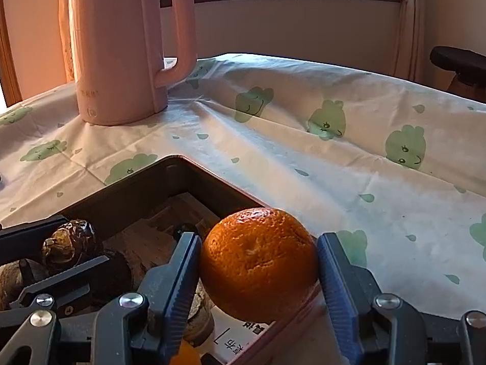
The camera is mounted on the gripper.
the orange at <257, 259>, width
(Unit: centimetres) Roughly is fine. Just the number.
4

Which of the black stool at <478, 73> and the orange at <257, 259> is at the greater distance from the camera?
black stool

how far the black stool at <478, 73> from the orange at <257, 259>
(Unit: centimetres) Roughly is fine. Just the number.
195

